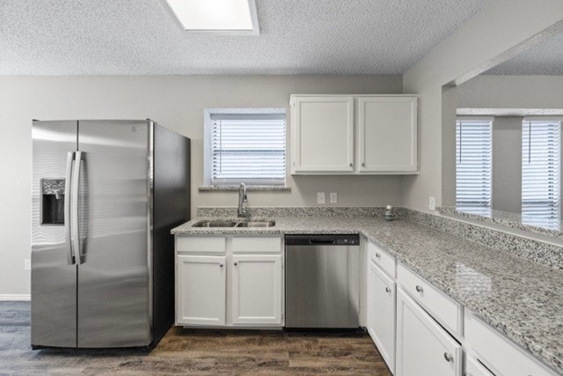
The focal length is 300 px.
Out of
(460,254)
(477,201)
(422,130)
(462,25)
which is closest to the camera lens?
(460,254)

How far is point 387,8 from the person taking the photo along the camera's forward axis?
1.92 m

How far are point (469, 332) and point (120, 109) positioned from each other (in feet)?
11.2

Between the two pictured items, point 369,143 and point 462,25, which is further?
point 369,143

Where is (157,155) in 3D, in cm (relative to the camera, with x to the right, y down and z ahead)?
(-94, -25, 226)

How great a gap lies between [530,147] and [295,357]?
11.4ft

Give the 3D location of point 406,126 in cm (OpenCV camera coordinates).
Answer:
(116, -57, 276)

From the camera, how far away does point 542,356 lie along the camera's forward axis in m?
0.74

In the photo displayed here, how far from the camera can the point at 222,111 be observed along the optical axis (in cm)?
319

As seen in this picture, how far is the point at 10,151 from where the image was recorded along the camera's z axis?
3.12 meters

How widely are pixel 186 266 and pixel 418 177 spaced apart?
87.0 inches

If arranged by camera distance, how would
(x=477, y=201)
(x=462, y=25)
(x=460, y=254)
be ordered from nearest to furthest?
(x=460, y=254)
(x=462, y=25)
(x=477, y=201)

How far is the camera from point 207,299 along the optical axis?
2.42 metres

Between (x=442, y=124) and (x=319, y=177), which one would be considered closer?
(x=442, y=124)

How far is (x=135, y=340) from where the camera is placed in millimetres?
2182

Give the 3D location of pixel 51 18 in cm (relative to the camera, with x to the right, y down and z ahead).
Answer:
(-158, -116, 204)

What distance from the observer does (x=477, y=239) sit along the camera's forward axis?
6.30ft

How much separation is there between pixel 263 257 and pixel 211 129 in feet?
5.32

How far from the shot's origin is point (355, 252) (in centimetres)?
239

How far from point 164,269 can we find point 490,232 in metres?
2.34

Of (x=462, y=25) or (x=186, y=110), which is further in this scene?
(x=186, y=110)

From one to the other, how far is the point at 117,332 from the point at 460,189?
3638mm

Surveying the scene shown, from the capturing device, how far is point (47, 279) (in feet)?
7.22
